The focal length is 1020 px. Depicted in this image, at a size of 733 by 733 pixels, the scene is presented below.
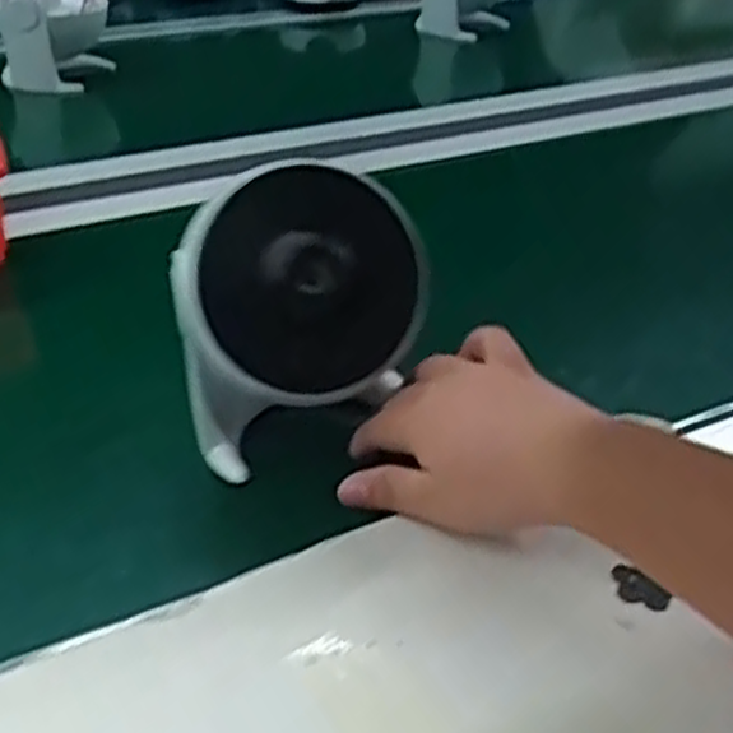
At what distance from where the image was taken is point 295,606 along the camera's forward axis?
40.2 centimetres

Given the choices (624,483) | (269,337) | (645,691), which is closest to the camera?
(645,691)

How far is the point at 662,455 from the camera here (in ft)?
1.263

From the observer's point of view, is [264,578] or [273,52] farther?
[273,52]

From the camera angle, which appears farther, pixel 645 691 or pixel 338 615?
pixel 338 615

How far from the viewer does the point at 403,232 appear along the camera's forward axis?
0.480 metres

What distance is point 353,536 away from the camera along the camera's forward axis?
43.7 cm

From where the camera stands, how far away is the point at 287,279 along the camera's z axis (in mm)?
461

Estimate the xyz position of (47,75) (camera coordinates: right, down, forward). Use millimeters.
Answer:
(-322, -293, 1015)

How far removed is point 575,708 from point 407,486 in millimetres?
127

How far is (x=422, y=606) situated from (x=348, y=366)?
11.8cm

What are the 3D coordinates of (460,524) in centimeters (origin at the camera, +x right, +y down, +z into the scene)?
(3.9, 6.6, 42.7)

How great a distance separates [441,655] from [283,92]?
1156 mm

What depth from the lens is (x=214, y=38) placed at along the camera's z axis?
4.556 ft

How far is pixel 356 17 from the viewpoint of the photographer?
1.346 metres

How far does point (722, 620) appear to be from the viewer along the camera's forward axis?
36.3 cm

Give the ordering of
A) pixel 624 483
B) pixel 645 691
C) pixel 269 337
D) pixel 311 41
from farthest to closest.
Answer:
pixel 311 41 → pixel 269 337 → pixel 624 483 → pixel 645 691

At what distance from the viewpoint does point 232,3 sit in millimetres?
1436

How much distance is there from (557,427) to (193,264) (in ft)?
0.591

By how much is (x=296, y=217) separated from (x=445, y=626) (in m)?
0.194

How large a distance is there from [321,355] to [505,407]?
9.2 centimetres

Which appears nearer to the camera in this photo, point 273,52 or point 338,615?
point 338,615

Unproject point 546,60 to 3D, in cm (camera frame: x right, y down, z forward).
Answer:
(35.8, -60.9, 202.6)
